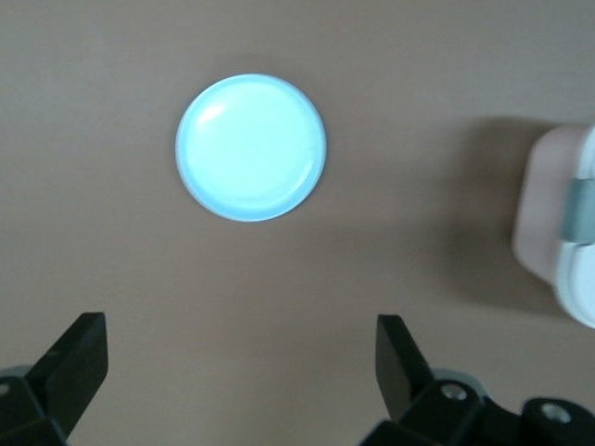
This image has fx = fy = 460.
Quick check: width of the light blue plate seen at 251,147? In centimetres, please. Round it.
19
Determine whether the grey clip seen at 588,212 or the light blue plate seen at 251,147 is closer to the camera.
grey clip
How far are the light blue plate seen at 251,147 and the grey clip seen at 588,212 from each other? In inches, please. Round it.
15
